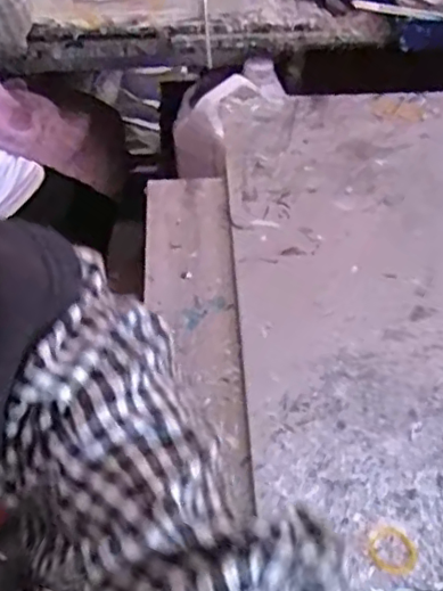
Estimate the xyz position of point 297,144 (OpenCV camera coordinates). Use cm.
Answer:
(8.8, -16.7, 71.8)

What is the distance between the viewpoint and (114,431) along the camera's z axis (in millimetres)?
266

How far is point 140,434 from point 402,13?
83.7 centimetres

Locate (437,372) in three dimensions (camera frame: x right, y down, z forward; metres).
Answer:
(0.174, 0.063, 0.490)

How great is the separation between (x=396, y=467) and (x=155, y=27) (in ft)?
2.517

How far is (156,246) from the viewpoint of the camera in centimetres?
62.4

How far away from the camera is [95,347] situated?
0.932 ft

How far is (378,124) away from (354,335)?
33.0 centimetres

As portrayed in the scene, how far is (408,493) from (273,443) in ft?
0.331

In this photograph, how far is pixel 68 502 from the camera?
264mm

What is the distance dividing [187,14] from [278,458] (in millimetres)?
745

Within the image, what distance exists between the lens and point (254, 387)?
0.492 meters

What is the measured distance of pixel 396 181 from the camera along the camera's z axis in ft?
2.177

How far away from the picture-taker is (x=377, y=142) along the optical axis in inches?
28.43

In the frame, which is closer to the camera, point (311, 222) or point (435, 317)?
point (435, 317)

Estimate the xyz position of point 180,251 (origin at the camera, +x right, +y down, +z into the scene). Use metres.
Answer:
(-0.036, -0.040, 0.617)

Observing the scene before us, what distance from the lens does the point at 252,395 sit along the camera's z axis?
0.487 meters

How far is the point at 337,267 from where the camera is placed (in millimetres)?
583

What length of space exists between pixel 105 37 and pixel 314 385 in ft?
2.245
